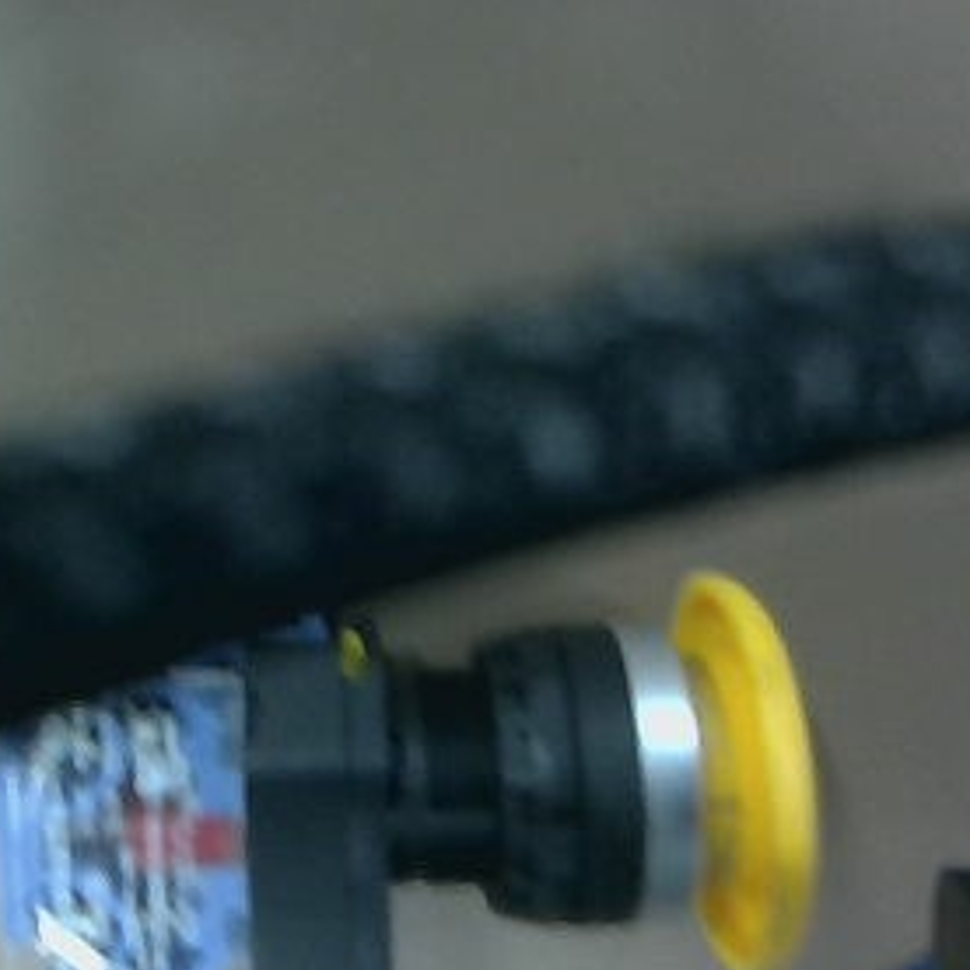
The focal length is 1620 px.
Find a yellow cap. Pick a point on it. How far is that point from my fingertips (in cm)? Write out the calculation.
Where the fingertips would meet: pixel (422, 914), depth ≈ 16.0 cm
Yellow cap: pixel (758, 765), depth ≈ 15.9 cm
Forward = object depth − fingertip depth = 15.9 − 16.0 = -0.1 cm
Right of the fingertips ≈ 3.3 cm
Down from the fingertips ≈ -1.5 cm
Total distance = √(forward² + right² + down²) = √((-0.1)² + 3.3² + (-1.5)²) = 3.6 cm
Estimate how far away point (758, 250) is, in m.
0.18
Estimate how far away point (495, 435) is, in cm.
18.0
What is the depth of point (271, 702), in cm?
16.2
